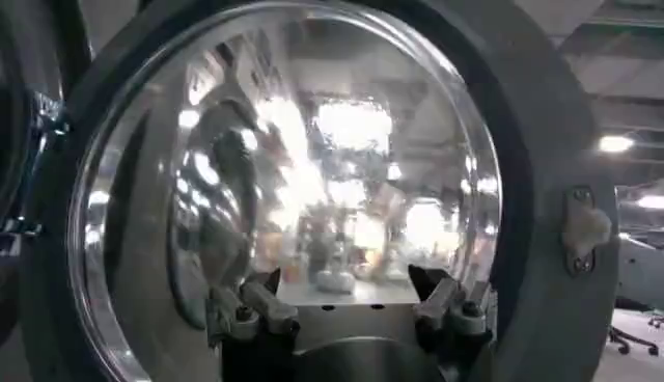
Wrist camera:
Query: How far does the camera sit from pixel x=9, y=206?
Result: I'd say 36.2 centimetres.
Query: What margin of depth does pixel x=101, y=28 have over pixel x=33, y=147?
Result: Roughly 6.7 centimetres.
Query: What is the direct line distance between pixel x=9, y=206 and pixel x=15, y=130?
Result: Best guess: 8.1 centimetres.
